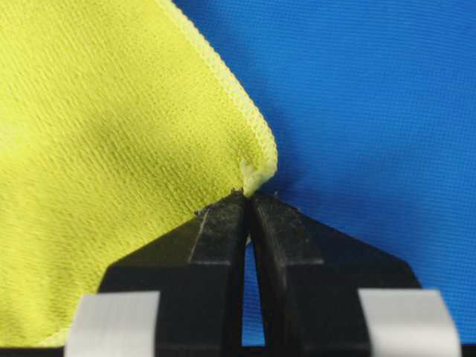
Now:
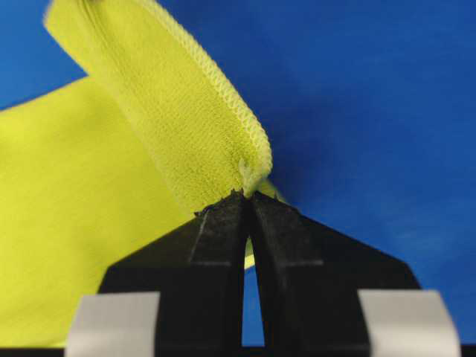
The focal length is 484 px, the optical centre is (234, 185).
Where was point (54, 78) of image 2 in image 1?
out of view
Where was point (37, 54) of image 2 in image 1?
out of view
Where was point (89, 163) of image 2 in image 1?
out of view
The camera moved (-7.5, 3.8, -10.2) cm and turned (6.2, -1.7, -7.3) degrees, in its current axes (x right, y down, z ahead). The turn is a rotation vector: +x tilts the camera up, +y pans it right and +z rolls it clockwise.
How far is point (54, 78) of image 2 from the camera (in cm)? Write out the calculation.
Same point in image 1: out of view, so can't triangulate
Depth by eye ≈ 29.8 cm
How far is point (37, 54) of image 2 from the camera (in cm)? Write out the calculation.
Same point in image 1: out of view, so can't triangulate
Depth by eye ≈ 30.2 cm
